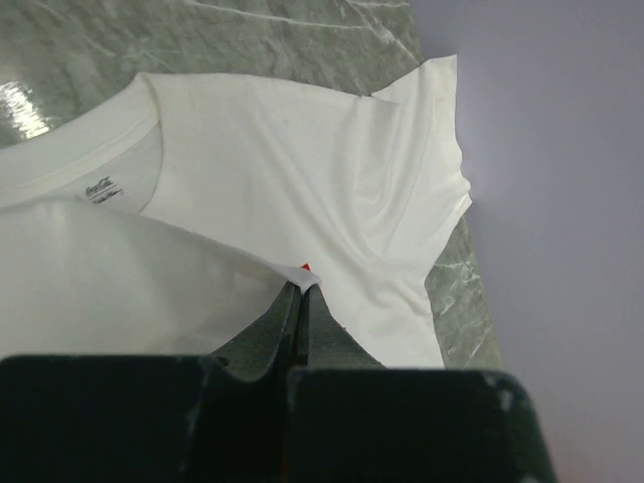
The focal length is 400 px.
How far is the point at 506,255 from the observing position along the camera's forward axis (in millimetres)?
472

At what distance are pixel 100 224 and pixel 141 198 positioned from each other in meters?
0.030

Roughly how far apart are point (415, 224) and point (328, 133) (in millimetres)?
148

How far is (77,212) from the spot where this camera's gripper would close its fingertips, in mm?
168

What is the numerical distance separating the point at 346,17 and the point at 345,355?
33.9cm

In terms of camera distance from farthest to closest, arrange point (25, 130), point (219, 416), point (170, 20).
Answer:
point (170, 20)
point (25, 130)
point (219, 416)

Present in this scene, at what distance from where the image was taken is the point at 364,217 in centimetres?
37.4

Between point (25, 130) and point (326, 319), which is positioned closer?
point (326, 319)

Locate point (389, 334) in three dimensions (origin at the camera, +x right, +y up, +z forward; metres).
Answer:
(0.073, -0.096, 0.417)

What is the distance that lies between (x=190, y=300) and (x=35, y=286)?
0.288ft

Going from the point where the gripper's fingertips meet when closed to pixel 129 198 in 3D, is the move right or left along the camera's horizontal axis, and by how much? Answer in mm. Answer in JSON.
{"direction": "left", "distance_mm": 117}

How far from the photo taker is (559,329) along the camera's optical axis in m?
0.471

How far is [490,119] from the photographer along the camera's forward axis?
0.397 meters

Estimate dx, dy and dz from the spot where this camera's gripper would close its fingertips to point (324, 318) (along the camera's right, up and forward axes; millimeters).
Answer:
(7, -2, -44)

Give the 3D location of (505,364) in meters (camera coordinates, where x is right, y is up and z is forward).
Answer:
(0.275, -0.179, 0.580)

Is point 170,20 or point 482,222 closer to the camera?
point 170,20

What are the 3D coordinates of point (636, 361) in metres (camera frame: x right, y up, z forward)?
(0.339, -0.126, 0.418)

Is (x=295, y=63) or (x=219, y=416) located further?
(x=295, y=63)

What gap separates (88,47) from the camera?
0.230 m

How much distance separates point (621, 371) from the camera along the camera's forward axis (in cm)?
43.8

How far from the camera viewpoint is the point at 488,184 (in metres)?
0.439

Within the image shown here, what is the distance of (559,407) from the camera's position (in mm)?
542

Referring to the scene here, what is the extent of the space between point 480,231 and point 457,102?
16.0cm

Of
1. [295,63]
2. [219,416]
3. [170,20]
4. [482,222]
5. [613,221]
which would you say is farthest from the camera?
[482,222]

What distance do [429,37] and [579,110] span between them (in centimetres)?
15.8

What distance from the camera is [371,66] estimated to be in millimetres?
362

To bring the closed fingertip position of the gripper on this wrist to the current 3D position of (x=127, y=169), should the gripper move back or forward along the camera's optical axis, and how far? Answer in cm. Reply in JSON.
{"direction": "forward", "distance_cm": 9.9}
